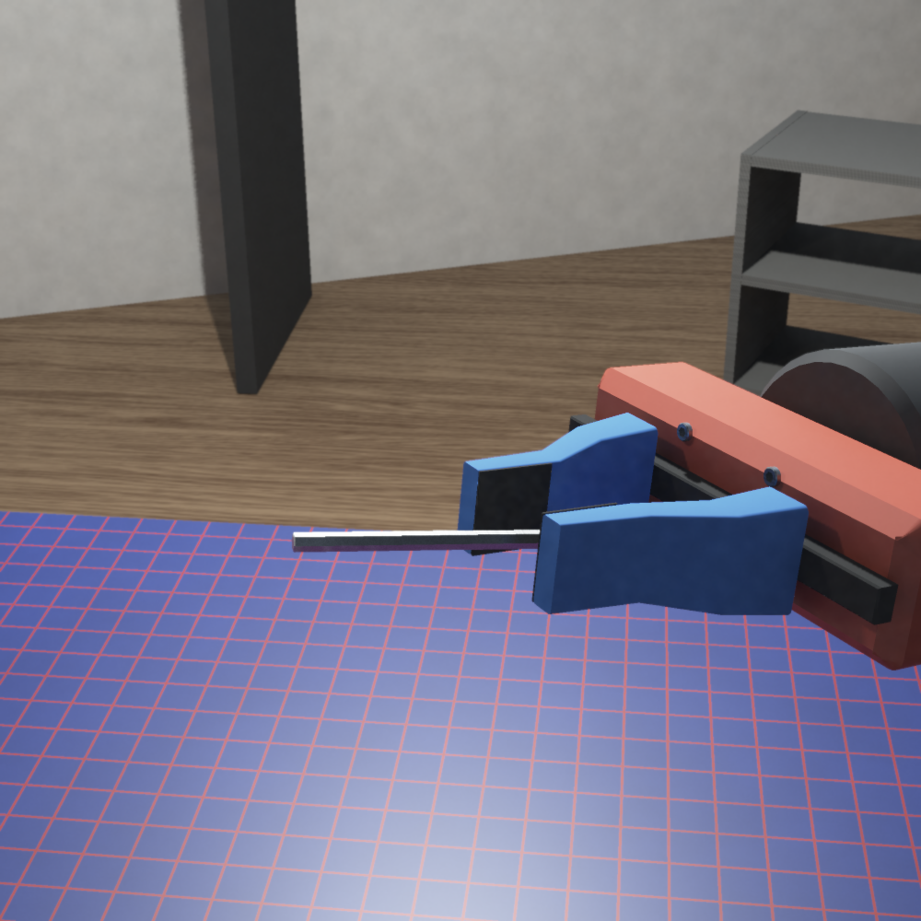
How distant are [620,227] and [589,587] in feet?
10.313

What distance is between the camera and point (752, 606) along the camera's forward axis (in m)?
0.348

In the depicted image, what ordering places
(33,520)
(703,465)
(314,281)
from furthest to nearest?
1. (314,281)
2. (33,520)
3. (703,465)

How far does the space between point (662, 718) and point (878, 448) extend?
1.155 ft

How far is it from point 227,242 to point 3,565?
1.836 meters

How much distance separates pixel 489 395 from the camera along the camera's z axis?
273.7 cm

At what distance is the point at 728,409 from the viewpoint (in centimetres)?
39.6

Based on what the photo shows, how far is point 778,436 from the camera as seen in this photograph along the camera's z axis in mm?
378

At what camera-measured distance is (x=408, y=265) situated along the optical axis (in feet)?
10.837

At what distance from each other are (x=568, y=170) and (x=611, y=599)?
305.5 centimetres

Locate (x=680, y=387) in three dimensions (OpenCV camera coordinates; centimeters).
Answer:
(6.0, -2.0, 41.2)

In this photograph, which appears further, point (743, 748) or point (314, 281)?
point (314, 281)

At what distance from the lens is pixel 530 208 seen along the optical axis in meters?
3.329

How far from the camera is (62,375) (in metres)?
2.833

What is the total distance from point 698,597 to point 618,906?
0.295 metres

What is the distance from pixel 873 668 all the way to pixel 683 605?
1.417ft

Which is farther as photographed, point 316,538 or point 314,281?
point 314,281

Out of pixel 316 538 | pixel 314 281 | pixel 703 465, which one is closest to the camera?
pixel 316 538

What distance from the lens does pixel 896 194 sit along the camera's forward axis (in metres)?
3.591

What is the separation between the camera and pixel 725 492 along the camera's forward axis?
37.7 centimetres

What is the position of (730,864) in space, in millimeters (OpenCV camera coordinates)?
(111, 166, 622)

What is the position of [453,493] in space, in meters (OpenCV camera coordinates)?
(-0.011, 0.052, 2.411)

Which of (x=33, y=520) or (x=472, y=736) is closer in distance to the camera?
(x=472, y=736)
